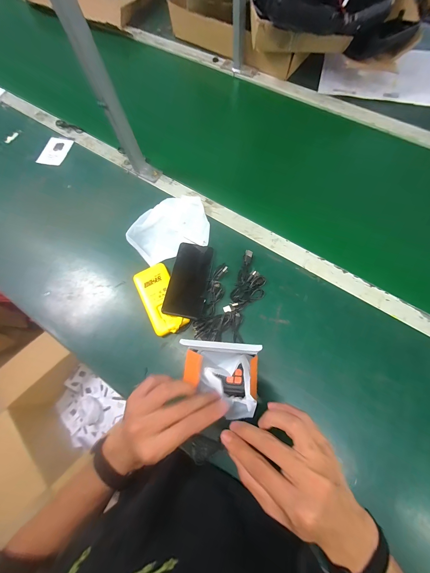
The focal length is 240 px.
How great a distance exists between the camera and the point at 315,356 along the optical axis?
42.2 cm

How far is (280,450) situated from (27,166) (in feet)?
2.609

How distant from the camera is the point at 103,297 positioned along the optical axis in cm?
48.6

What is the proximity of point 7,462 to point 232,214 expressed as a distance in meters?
1.616

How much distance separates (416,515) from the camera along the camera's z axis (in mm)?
334

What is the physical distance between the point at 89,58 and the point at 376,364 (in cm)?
68.3

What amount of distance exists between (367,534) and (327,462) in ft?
0.302

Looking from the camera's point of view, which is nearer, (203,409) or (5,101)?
(203,409)

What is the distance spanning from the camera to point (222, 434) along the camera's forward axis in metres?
0.261

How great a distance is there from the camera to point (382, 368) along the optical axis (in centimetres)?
40.4

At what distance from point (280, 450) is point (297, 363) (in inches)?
8.45

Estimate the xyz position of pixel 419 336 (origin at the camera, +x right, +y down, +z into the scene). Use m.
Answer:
(0.355, 0.086, 0.414)

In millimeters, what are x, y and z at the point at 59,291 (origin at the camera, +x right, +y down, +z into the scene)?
(-321, 10, 491)

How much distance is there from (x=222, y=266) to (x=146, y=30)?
33.66 inches

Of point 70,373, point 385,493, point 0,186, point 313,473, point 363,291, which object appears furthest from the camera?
point 70,373

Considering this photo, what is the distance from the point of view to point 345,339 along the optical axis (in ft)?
1.378

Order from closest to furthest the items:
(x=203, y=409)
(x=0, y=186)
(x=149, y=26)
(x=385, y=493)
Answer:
(x=203, y=409) → (x=385, y=493) → (x=0, y=186) → (x=149, y=26)

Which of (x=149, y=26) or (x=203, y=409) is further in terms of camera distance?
(x=149, y=26)

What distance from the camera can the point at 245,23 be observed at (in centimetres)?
58.8

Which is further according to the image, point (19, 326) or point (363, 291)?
point (19, 326)

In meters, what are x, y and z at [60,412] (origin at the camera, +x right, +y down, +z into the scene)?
(-0.661, 0.538, 1.021)

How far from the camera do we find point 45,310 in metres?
0.481

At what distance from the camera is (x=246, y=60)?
0.650m
